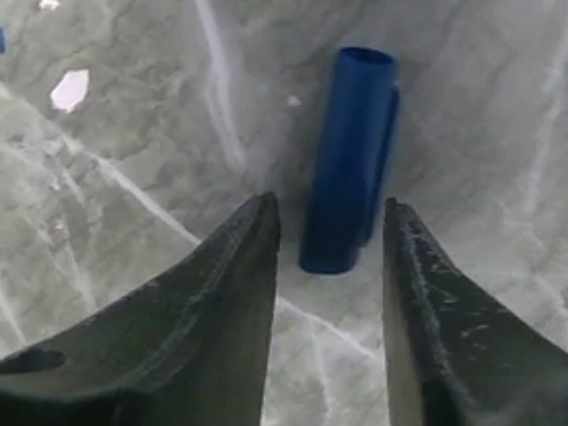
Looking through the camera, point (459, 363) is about 8 centimetres away.
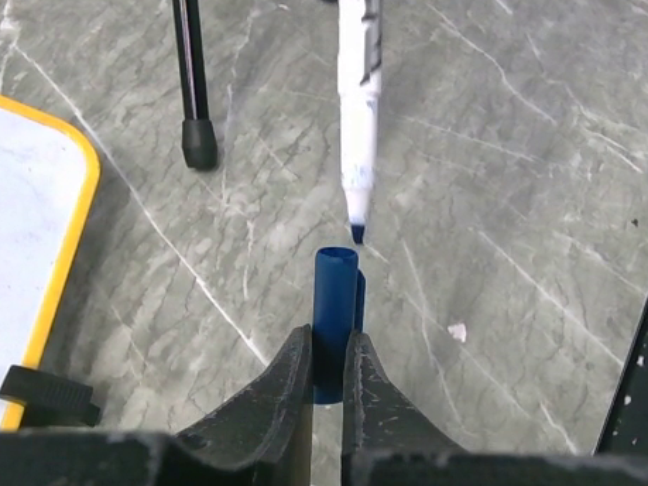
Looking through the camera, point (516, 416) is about 23 centimetres away.
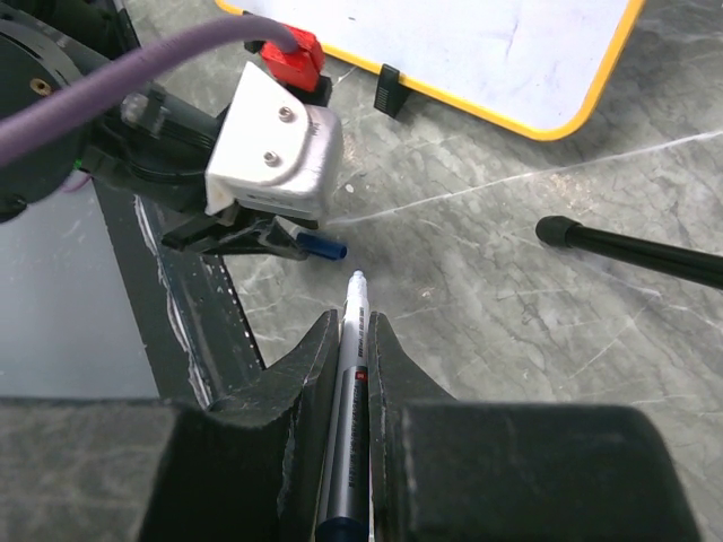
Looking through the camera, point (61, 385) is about 47 centimetres away.
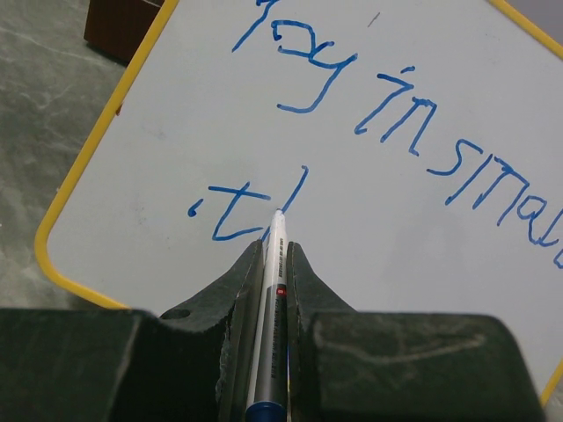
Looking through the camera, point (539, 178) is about 23 centimetres away.
